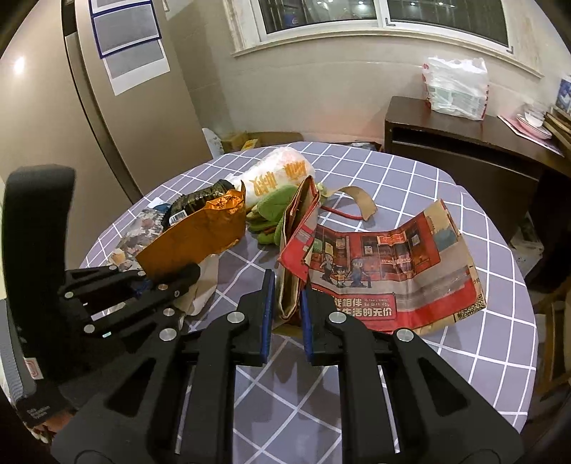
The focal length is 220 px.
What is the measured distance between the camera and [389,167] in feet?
0.829

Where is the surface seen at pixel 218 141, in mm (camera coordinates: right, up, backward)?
(-410, 475, -1226)

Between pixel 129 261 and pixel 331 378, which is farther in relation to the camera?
pixel 129 261

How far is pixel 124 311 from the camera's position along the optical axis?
86 millimetres

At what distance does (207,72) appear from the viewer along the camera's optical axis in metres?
1.113

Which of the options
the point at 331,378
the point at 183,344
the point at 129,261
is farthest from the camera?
the point at 129,261

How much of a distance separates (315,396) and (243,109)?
1399 mm

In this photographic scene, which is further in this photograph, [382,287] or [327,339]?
[382,287]

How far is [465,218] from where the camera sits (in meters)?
0.168

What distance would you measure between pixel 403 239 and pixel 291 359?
0.404 feet

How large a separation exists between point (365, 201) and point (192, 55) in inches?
60.36

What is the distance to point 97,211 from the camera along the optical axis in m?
0.590

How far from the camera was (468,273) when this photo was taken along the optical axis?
0.312 feet

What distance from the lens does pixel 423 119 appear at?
531 millimetres

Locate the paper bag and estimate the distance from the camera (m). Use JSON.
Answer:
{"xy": [385, 264], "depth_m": 0.152}

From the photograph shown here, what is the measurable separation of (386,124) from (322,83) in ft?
1.763

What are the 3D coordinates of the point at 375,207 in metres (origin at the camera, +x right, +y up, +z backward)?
(0.081, 0.012, -0.189)

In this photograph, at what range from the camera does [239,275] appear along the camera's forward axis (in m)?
0.180
